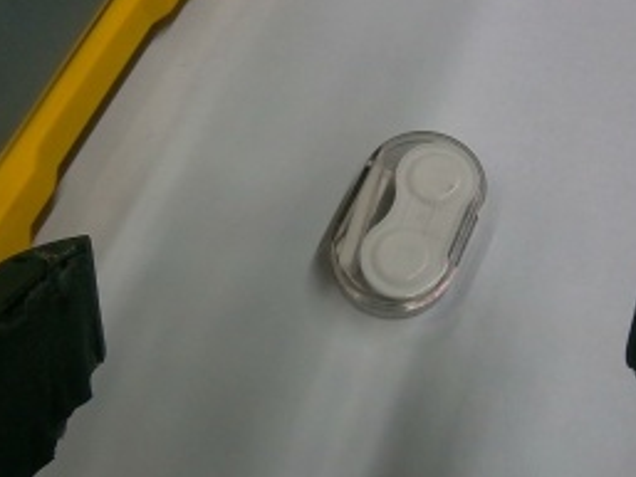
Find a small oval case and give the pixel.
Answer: 409,223
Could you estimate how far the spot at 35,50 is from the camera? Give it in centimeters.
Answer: 19.6 cm
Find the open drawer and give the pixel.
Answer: Open drawer not visible
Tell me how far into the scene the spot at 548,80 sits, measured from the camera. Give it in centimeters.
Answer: 20.9 cm
